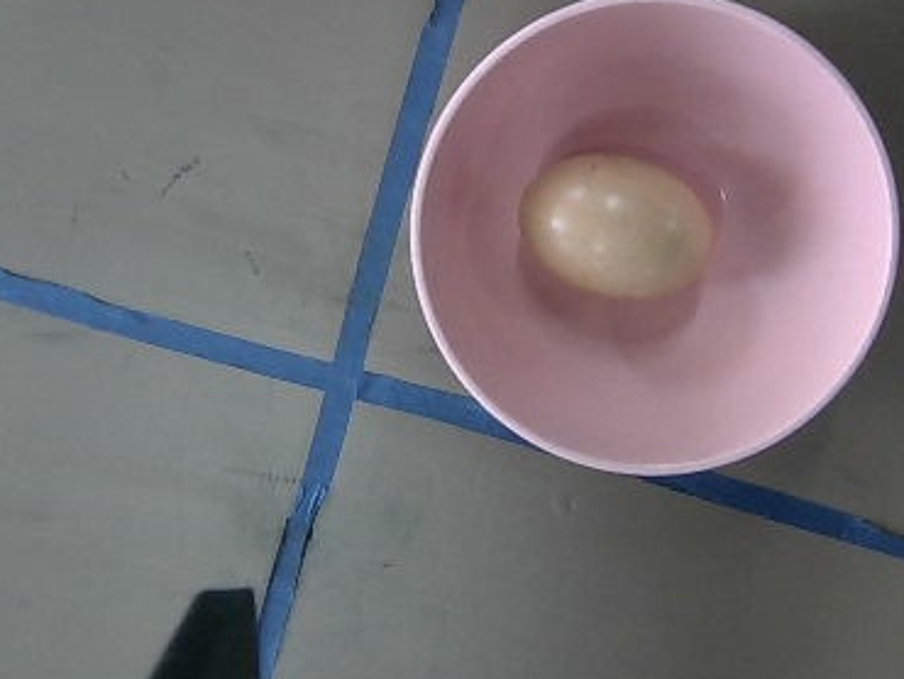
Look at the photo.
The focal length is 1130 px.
Under 48 cm from my fingertips to the pink bowl at (687,81)? Format: JSON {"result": true}
How far forward must the end effector still travel before its fingertips draw even with the egg at (612,221), in cm? Format: JSON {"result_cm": 17.7}
What lateral and vertical jog brings the TCP onto the line toward the egg at (612,221), in cm? Format: JSON Count right and down as positive. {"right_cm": 1.8, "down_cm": -3.5}
